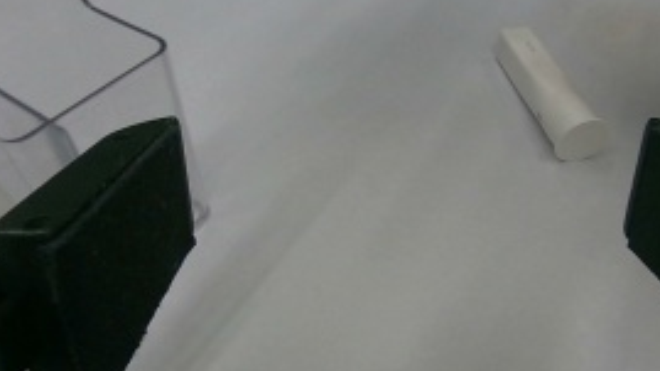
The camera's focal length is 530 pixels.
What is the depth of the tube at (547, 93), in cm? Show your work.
Physical size ≈ 2.4 cm
Opposite edges: (525, 107), (567, 81)
Apparent size = √((567 - 525)² + (107 - 81)²) = 49 px
Distance = focal length × physical size / apparent size = 530 × 2.4 / 49 = 26.0 cm
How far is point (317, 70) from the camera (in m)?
0.309
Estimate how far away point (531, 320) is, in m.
0.205
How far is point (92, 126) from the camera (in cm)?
15.8
